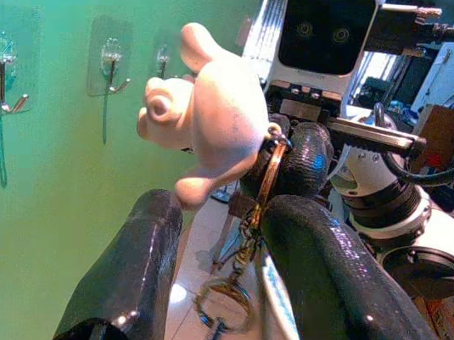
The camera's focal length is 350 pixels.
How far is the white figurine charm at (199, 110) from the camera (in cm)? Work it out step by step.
Real size ≈ 3.6 cm
Opposite edges: (155, 143), (252, 72)
Size in the image = √((252 − 155)² + (143 − 72)²) = 120 px
Depth = focal length × real size ÷ size in the image = 350 × 3.6 ÷ 120 = 10.5 cm
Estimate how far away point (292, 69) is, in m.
0.173
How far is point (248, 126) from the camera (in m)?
0.095
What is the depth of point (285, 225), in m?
0.086
